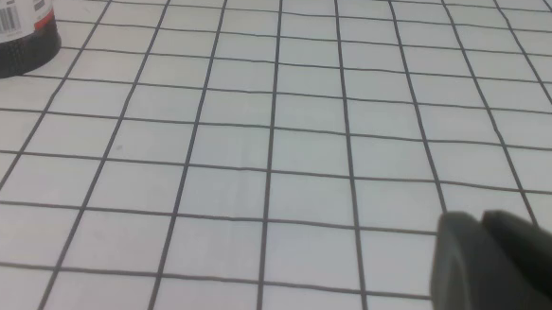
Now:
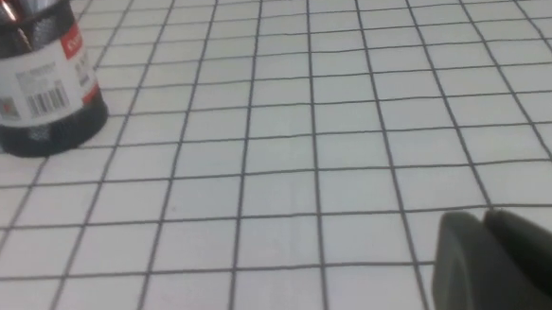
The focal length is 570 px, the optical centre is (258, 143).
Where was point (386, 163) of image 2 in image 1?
[343, 130]
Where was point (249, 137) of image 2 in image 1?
[208, 87]
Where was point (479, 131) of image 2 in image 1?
[436, 110]
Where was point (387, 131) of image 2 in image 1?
[348, 99]
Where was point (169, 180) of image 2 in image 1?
[119, 119]
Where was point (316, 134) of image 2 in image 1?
[277, 93]
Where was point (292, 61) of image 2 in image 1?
[261, 19]
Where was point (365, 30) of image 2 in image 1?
out of view
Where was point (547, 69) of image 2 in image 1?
[510, 58]
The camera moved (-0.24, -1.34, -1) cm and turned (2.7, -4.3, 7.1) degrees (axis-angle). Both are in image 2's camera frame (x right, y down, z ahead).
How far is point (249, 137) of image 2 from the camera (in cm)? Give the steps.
Match in image 1: (208, 87)
Lens distortion: small
Corrected for the turn = (208, 87) rotated by (-2.7, 4.3, -7.1) degrees = (246, 118)
Shift in y = 118 - 137 = -19 px
Pixels from centre = 118 - 143 = -25 px
Depth = (focal length * move down - pixels from centre * move ahead) / shift = (570 * (-1.34) - (-25) * (-1)) / (-19) = (-763.8 - 25) / (-19) = -788.8 / (-19) = 41.5 cm
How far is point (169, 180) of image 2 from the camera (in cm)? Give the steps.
Match in image 1: (119, 119)
Lens distortion: small
Corrected for the turn = (119, 119) rotated by (-2.7, 4.3, -7.1) degrees = (163, 160)
Shift in y = 160 - 180 = -20 px
Pixels from centre = 160 - 143 = 17 px
Depth = (focal length * move down - pixels from centre * move ahead) / shift = (570 * (-1.34) - 17 * (-1)) / (-20) = (-763.8 - (-17)) / (-20) = -746.8 / (-20) = 37.3 cm
